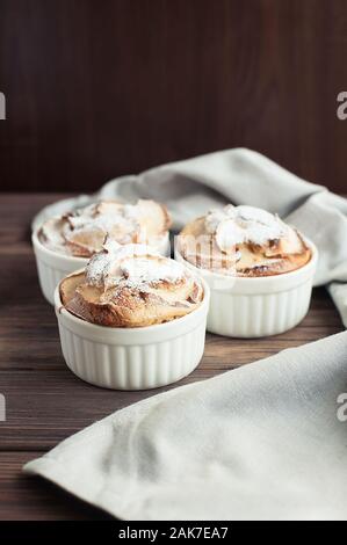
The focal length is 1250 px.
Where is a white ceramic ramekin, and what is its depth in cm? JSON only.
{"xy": [132, 349], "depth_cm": 73.8}
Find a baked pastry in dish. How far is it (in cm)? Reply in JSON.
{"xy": [130, 288], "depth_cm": 73.5}
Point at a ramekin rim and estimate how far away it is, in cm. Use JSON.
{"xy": [134, 329], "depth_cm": 73.0}
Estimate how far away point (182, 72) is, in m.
1.081
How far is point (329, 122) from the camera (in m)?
1.101
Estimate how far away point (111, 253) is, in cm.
76.6
